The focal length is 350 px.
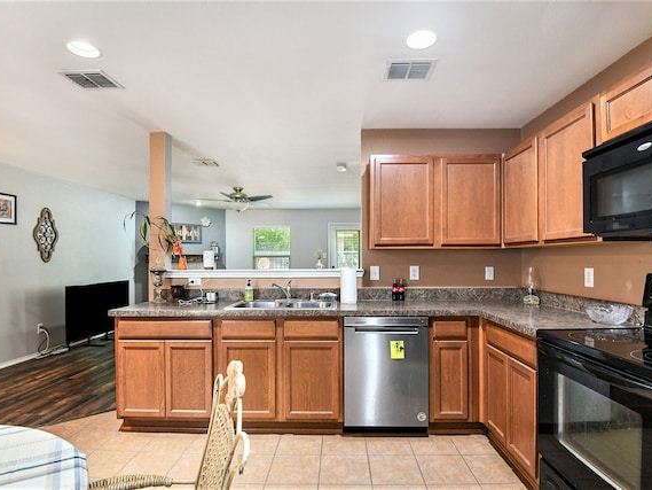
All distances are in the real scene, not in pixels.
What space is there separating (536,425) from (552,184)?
4.65 feet

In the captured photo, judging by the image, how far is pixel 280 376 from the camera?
8.54ft

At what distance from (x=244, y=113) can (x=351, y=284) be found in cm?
164

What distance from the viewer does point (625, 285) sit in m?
2.02

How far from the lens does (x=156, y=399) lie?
2636 mm

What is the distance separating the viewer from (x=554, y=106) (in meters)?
2.63

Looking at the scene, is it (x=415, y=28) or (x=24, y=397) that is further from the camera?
(x=24, y=397)

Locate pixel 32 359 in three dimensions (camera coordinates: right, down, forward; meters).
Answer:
(-3.74, 1.46, 4.63)

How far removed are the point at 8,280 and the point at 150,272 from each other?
8.69 feet

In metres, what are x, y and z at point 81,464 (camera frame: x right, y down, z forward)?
(-0.73, 0.65, 1.08)

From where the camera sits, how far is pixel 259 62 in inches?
83.0

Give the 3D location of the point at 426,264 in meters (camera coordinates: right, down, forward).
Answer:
(0.92, 0.18, 3.18)

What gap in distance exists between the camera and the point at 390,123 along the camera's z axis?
10.0 ft

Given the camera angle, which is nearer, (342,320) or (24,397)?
(342,320)

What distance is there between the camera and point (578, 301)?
2.37 meters

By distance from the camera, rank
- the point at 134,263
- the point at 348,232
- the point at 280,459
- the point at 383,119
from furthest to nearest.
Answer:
the point at 348,232 → the point at 134,263 → the point at 383,119 → the point at 280,459

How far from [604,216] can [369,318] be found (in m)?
1.50

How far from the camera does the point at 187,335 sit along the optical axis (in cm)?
262

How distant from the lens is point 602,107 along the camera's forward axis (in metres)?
1.78

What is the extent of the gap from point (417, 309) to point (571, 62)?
71.3 inches

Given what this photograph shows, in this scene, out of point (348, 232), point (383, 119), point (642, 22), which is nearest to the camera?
point (642, 22)

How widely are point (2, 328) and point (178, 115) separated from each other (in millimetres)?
3649
